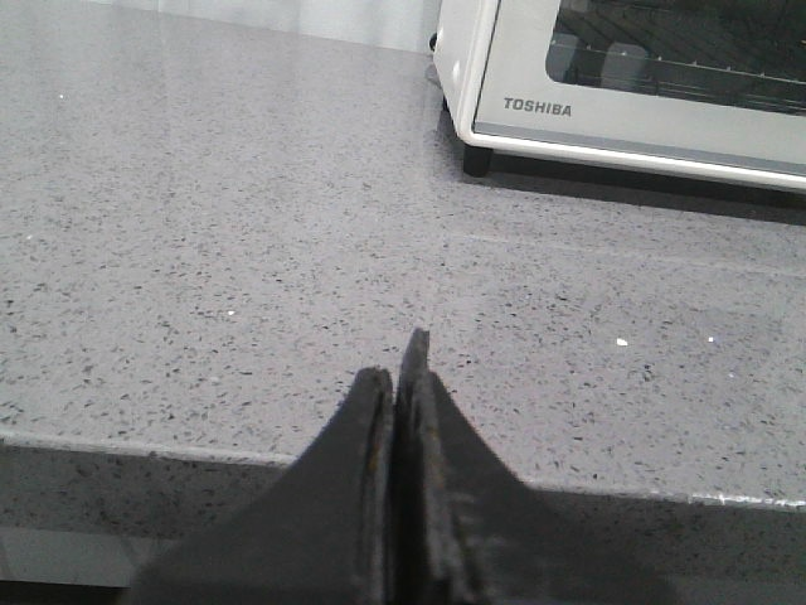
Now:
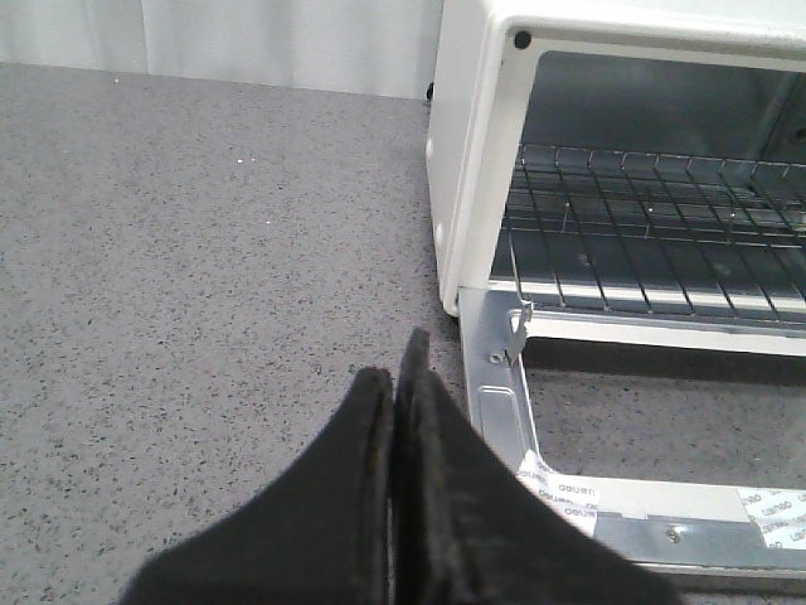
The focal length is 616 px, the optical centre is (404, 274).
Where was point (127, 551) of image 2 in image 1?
[133, 278]
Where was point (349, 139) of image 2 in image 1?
[355, 67]
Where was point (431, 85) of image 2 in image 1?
[433, 37]
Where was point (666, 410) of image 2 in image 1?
[685, 240]
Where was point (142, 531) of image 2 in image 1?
[150, 267]
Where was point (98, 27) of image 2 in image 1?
out of view
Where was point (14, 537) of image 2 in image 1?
[7, 259]
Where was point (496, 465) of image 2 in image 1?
on the gripper
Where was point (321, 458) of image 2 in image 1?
on the gripper
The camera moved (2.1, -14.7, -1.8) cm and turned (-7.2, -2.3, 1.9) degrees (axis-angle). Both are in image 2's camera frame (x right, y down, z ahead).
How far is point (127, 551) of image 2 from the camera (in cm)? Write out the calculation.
Same point in image 1: (133, 278)
Lens distortion: small
Corrected for the turn = (133, 278) rotated by (7.2, 2.3, -1.9) degrees = (159, 209)
Disparity in y = 209 - 551 = -342 px
Pixels from centre = 209 - 274 = -65 px
Depth = (focal length * move down - pixels from centre * move ahead) / disparity = (616 * (-14.7) - (-65) * (-1.8)) / (-342) = (-9055.2 - 117) / (-342) = -9172.2 / (-342) = 26.8 cm
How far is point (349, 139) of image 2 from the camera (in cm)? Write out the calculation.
Same point in image 1: (355, 67)
Lens distortion: small
Corrected for the turn = (355, 67) rotated by (7.2, 2.3, -1.9) degrees = (369, -21)
Disparity in y = -21 - 139 = -160 px
Pixels from centre = -21 - 274 = -295 px
Depth = (focal length * move down - pixels from centre * move ahead) / disparity = (616 * (-14.7) - (-295) * (-1.8)) / (-160) = (-9055.2 - 531) / (-160) = -9586.2 / (-160) = 59.9 cm
